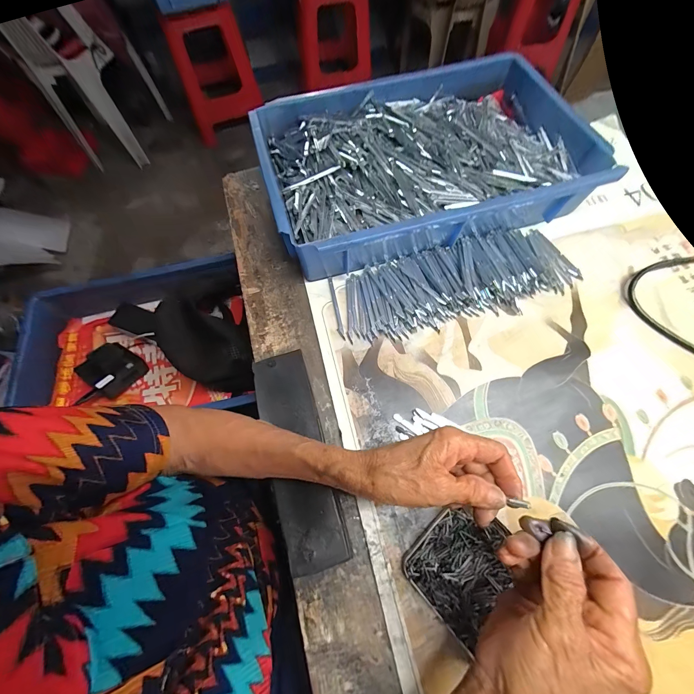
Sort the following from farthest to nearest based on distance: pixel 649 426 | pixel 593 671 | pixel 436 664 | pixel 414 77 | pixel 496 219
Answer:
pixel 414 77
pixel 496 219
pixel 649 426
pixel 436 664
pixel 593 671

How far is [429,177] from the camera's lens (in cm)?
41.3

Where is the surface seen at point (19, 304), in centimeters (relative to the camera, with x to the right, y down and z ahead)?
(-140.0, -18.0, 124.6)

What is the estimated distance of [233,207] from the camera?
0.47 m

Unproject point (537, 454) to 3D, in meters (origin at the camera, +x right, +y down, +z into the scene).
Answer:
(0.200, 0.113, 0.306)

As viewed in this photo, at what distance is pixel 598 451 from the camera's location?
12.05 inches

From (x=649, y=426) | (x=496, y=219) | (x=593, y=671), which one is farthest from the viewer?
(x=496, y=219)

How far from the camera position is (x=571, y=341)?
1.150ft

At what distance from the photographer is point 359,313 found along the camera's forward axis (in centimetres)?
37.1

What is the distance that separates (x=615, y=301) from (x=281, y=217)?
428 millimetres

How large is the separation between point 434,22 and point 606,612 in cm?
201.2

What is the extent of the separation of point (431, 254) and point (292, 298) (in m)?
0.20

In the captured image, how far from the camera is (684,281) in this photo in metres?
0.38

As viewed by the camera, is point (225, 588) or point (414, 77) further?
point (414, 77)

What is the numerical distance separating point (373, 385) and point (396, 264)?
0.552 feet

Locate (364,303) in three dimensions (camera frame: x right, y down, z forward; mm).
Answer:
(22, -56, 374)

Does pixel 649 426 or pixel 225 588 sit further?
pixel 649 426

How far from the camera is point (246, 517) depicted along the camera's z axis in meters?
0.36

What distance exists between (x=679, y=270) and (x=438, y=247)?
31.4cm

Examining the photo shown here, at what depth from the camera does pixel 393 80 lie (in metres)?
0.46

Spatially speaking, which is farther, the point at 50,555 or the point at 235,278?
the point at 235,278

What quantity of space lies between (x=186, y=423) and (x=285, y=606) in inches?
9.30

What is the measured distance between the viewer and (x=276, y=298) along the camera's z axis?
390mm
